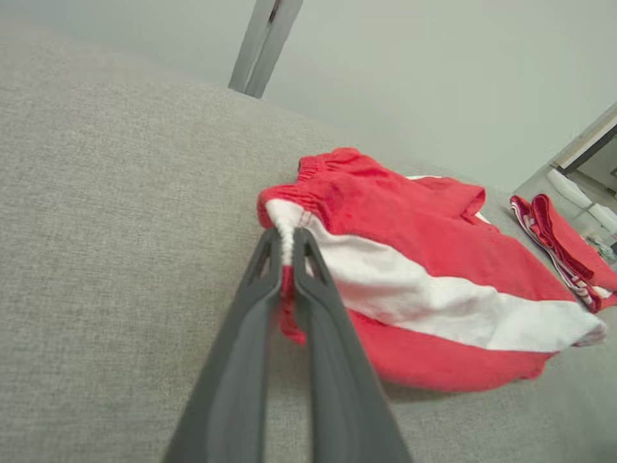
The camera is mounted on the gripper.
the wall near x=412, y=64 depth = 698 mm
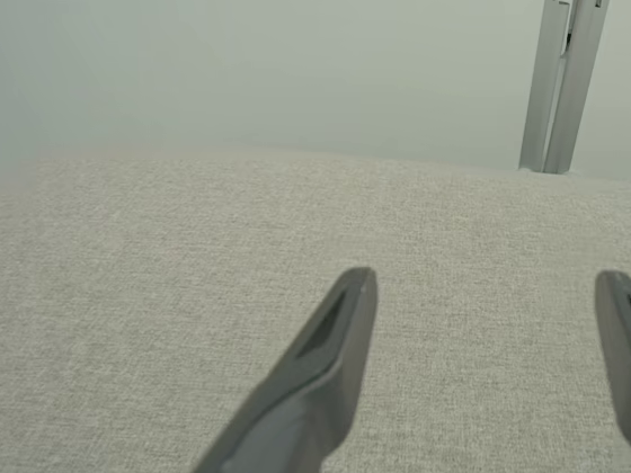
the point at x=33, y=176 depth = 483 mm
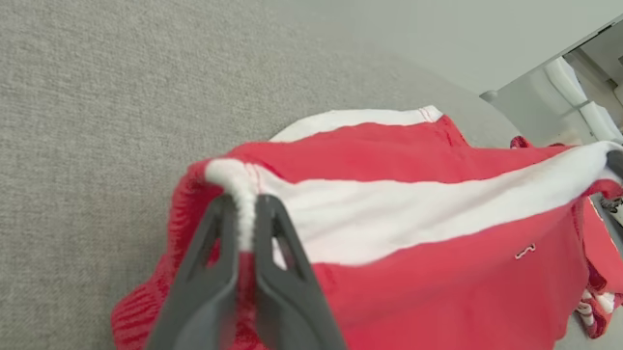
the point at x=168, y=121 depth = 193 mm
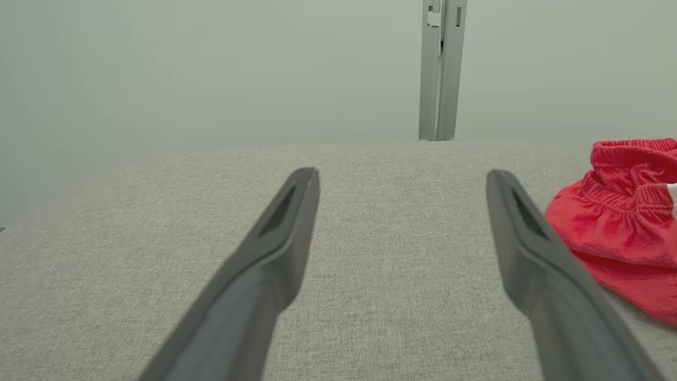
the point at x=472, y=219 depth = 361 mm
